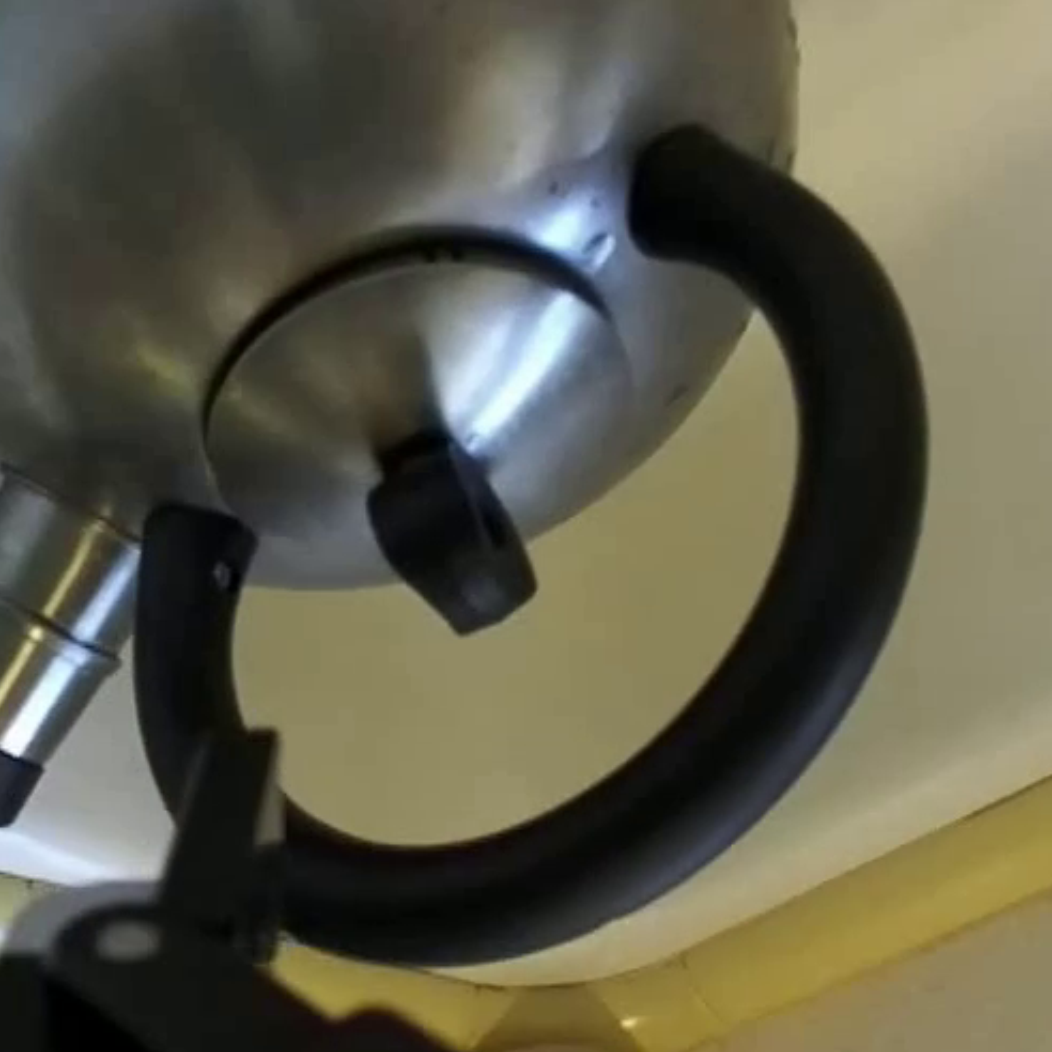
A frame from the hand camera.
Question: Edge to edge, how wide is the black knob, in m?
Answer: about 0.022 m

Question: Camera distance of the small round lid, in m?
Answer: about 0.263 m

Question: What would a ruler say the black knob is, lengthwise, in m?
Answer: about 0.035 m

